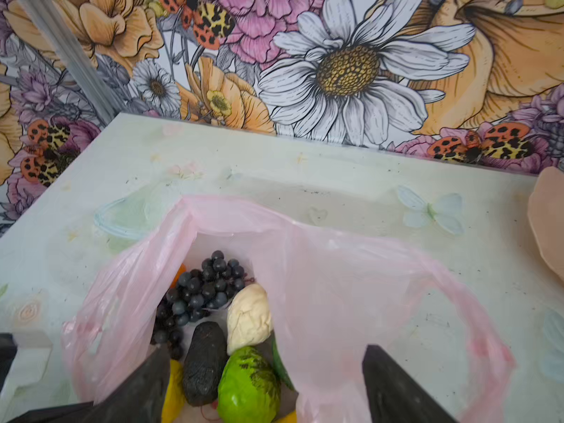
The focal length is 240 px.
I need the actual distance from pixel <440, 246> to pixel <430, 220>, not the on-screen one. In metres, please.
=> 0.046 metres
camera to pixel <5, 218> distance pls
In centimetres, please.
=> 48.9 centimetres
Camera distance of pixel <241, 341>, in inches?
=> 10.9 inches
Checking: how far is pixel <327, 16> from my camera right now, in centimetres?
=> 37.9 centimetres
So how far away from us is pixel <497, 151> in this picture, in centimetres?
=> 46.2 centimetres
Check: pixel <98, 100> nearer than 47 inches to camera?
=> Yep
